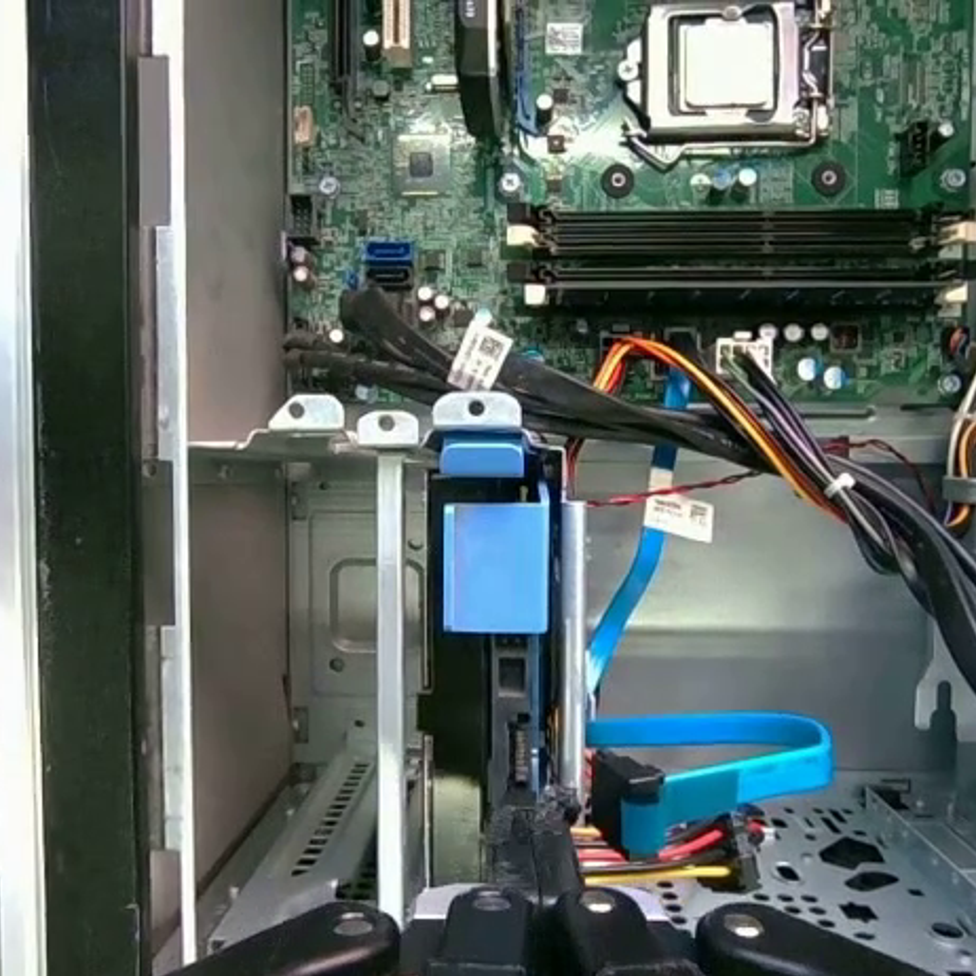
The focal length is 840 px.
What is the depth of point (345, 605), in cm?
32.4
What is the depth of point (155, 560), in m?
0.159
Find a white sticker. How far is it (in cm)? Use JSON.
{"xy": [677, 516], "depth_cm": 26.4}
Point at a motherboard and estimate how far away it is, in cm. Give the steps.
Position in the image: (710, 174)
Edges: (290, 202), (970, 202)
Span in pixels = 970 − 290 = 680 px
Physical span ≈ 24.0 cm
Distance from the camera = focal length × physical span ÷ span in pixels = 840 × 24.0 ÷ 680 = 29.6 cm
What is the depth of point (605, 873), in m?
0.165
